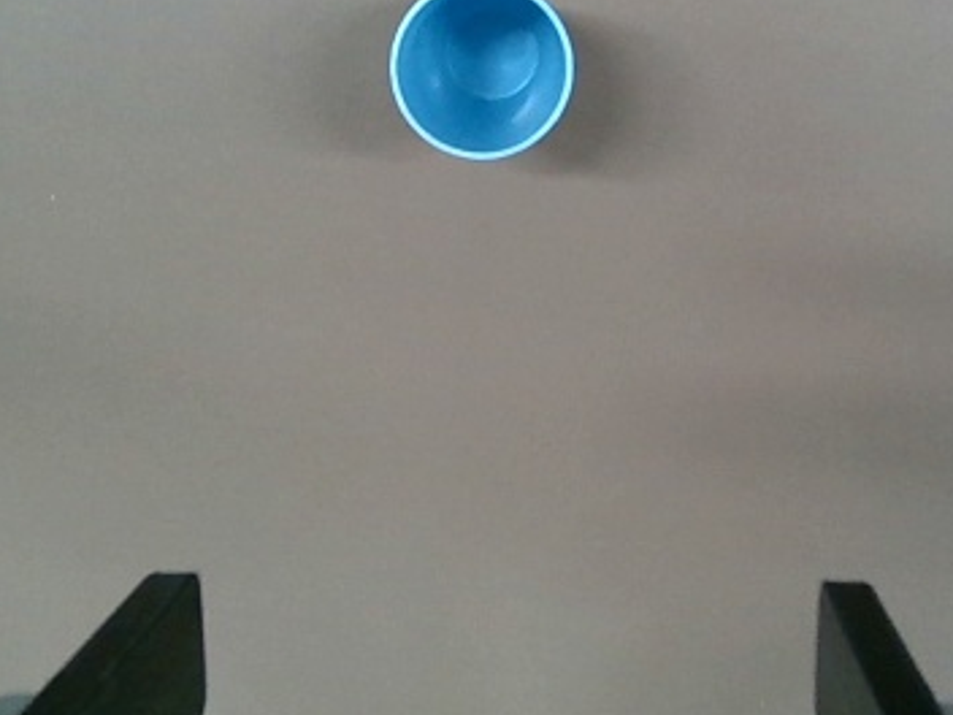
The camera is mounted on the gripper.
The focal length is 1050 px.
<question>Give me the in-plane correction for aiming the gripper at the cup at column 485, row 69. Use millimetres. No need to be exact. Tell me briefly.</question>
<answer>It needs 39 millimeters to the left and 94 millimeters up.</answer>
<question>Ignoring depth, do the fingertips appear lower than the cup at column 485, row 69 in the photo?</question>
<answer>Yes.</answer>
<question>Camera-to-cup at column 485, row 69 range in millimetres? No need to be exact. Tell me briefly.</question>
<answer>550 millimeters or so.</answer>
